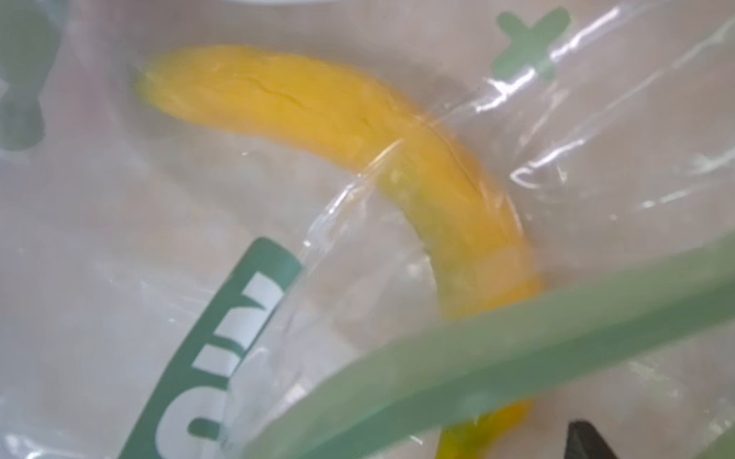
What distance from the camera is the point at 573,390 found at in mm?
136

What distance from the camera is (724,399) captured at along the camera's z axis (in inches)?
4.71

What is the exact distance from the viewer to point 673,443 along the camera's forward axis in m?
0.124

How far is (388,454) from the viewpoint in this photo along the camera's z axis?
0.519ft
